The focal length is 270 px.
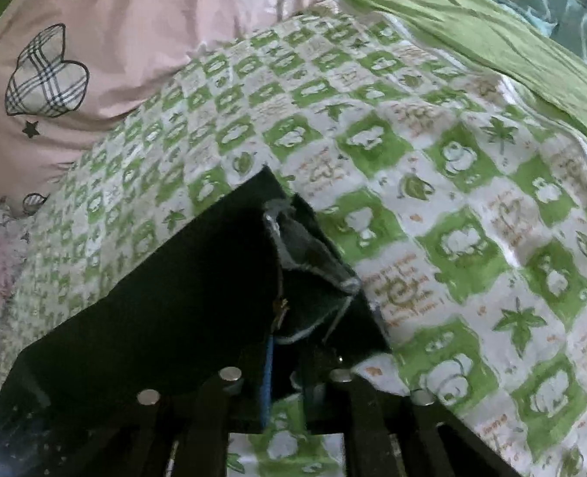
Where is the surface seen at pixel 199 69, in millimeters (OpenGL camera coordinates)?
(-142, 265, -335)

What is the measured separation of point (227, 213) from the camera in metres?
0.153

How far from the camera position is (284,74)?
26.0 cm

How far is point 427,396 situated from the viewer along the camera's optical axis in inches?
2.46

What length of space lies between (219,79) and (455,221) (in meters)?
0.338

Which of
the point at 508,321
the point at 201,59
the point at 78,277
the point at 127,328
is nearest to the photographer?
the point at 508,321

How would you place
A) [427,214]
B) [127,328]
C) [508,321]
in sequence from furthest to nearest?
[127,328]
[427,214]
[508,321]

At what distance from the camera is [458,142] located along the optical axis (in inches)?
5.62

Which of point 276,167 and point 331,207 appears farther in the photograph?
point 276,167

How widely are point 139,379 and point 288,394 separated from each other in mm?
106

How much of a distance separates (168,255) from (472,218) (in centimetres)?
18.5

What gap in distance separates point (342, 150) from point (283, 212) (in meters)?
0.077

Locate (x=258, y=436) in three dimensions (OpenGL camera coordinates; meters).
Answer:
(-0.017, -0.099, -0.106)

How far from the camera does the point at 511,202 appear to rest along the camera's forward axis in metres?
0.117

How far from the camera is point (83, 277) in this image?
0.266 meters

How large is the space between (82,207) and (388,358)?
0.440 metres

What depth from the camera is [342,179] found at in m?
0.165

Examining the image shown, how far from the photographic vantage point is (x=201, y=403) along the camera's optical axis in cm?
6.0

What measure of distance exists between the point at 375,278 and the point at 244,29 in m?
0.439

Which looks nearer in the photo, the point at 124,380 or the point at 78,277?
the point at 124,380

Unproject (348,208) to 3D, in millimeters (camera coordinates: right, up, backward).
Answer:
(32, 18, -155)

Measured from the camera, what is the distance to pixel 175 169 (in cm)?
25.4
